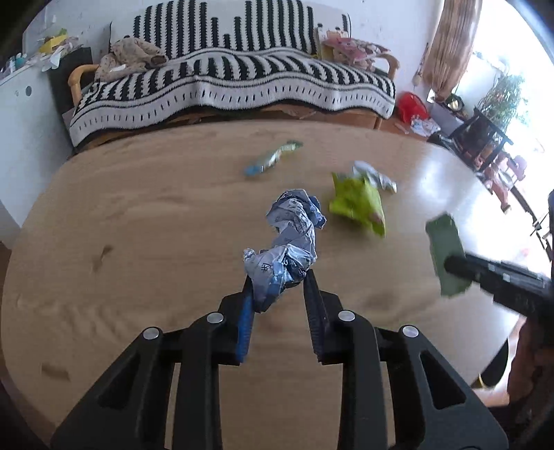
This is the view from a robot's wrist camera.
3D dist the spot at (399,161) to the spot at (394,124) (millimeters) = 1793
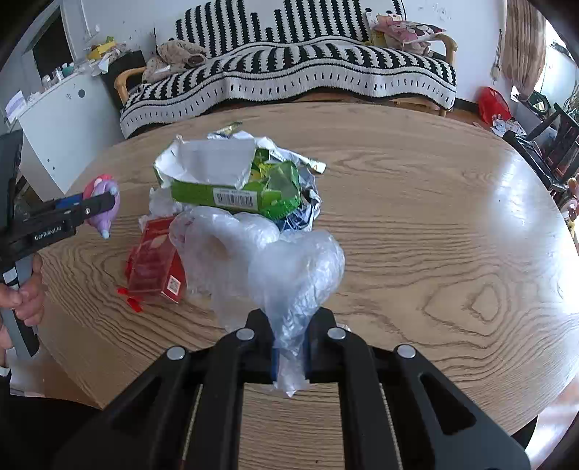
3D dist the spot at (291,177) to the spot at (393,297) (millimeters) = 128
